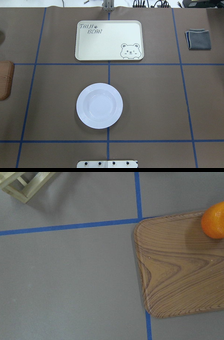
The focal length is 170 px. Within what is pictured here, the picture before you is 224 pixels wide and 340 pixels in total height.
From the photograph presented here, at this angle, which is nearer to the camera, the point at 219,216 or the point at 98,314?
the point at 219,216

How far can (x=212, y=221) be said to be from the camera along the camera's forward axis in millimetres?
321

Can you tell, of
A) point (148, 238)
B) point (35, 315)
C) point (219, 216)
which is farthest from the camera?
point (35, 315)

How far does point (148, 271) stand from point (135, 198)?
0.162 meters

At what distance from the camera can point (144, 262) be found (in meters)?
0.370

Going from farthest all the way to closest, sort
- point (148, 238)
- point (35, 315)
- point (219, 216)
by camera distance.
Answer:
1. point (35, 315)
2. point (148, 238)
3. point (219, 216)

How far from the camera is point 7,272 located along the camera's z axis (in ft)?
1.290

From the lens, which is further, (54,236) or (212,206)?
(54,236)

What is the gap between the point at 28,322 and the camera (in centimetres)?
39.4

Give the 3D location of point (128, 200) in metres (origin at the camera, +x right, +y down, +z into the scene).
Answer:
(0.036, -0.123, 0.381)

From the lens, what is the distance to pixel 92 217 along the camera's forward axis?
0.384 m

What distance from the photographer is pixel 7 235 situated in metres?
0.392

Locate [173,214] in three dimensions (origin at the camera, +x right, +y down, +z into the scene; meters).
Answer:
(0.131, -0.088, 0.372)

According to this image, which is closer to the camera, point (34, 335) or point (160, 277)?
point (160, 277)

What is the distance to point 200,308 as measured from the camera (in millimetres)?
367

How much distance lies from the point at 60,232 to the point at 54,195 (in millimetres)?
84

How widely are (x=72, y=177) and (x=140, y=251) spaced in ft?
0.734

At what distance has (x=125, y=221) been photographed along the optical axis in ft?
1.253

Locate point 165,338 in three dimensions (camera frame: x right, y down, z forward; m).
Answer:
(0.118, 0.183, 0.382)

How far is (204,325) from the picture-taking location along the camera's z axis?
14.88 inches

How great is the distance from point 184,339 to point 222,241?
22.9cm

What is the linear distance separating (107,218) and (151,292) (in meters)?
0.188

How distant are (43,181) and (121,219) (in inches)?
7.47
